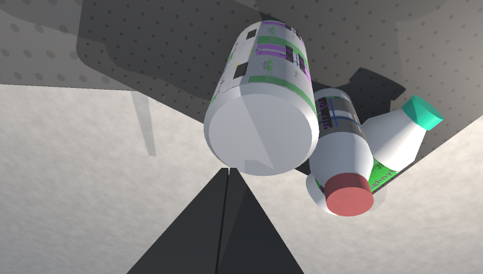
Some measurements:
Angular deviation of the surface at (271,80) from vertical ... 0 degrees
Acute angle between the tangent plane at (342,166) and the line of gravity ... 24 degrees
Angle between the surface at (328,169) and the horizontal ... 66 degrees
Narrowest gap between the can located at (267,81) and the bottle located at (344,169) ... 24 mm
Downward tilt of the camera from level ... 52 degrees
